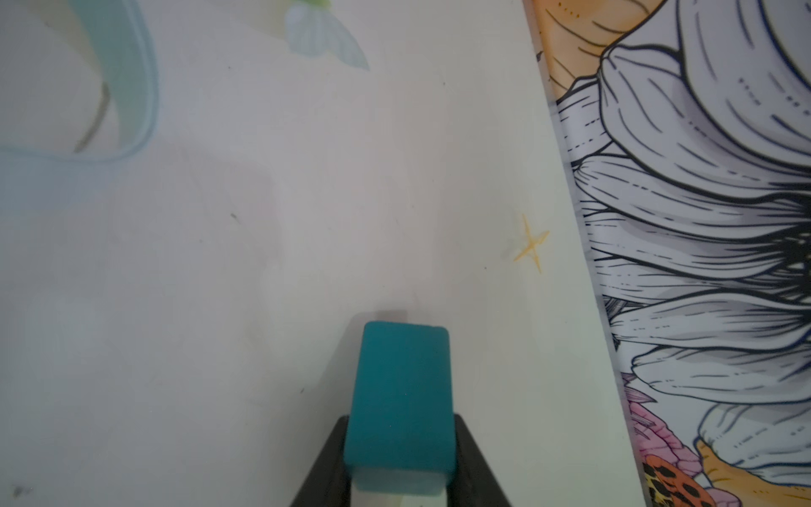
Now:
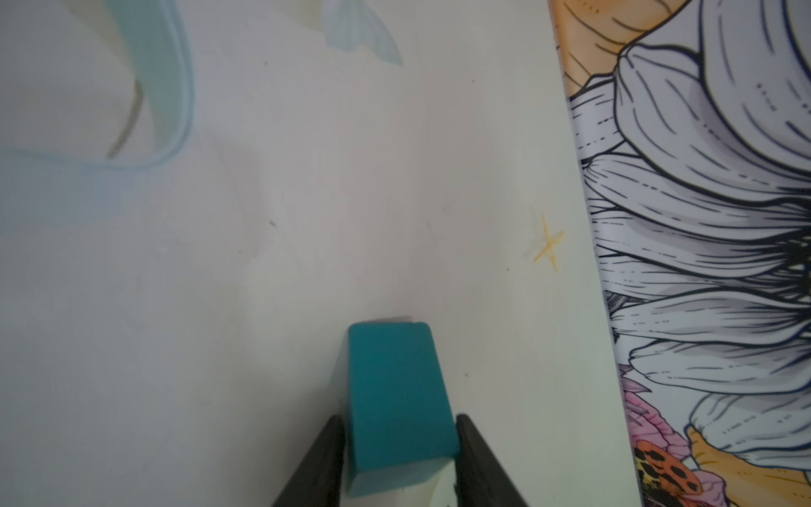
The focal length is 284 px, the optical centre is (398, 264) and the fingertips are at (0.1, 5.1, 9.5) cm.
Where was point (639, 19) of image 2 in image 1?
[619, 21]
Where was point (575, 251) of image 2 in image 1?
[563, 253]
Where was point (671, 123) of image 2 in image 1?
[656, 122]
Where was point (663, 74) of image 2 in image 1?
[645, 74]
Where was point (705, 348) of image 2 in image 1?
[708, 354]
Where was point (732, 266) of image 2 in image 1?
[729, 266]
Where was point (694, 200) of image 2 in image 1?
[685, 199]
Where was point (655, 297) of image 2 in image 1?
[654, 300]
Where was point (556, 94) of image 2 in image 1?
[536, 97]
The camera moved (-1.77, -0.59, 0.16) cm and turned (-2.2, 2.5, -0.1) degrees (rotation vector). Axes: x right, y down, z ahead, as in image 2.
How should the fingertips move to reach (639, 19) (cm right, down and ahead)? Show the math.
Same point in image 1: (619, 21)
Lens distortion: small
Corrected for the turn = (619, 21) rotated by (2.2, -2.5, 0.1) degrees = (607, 10)
Parallax in x = 607 - 639 = -32 px
Pixels from centre = 607 - 398 = 209 px
Depth = (focal length · move right - pixels from centre · move ahead) / parallax = (284 · (-1.77) - 209 · 0.16) / (-32) = (-502.68 - 33.44) / (-32) = -536.12 / (-32) = 16.8 cm
Right of the camera ≈ 14.3 cm
Down from the camera ≈ -13.5 cm
Offset = (right, down, depth) - fingertips = (14.3, -13.5, 16.8) - (0.1, 5.1, 9.5) = (14.2, -18.6, 7.3) cm
Would the fingertips close on that exact spot? no
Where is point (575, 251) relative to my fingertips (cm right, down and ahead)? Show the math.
Same point in image 1: (563, 253)
Lens distortion: small
Corrected for the turn = (563, 253) rotated by (2.2, -2.5, 0.1) degrees = (547, 243)
Parallax in x = 547 - 575 = -28 px
Pixels from centre = 547 - 398 = 149 px
Depth = (focal length · move right - pixels from centre · move ahead) / parallax = (284 · (-1.77) - 149 · 0.16) / (-28) = (-502.68 - 23.84) / (-28) = -526.52 / (-28) = 18.8 cm
Right of the camera = (x - centre x) · depth / focal length = (575 - 398) · 18.8 / 284 = 11.7 cm
Down from the camera = (y - centre y) · depth / focal length = (251 - 264) · 18.8 / 284 = -0.9 cm
Offset = (right, down, depth) - fingertips = (11.7, -0.9, 18.8) - (0.1, 5.1, 9.5) = (11.6, -6.0, 9.3) cm
Would the fingertips close on that exact spot? no
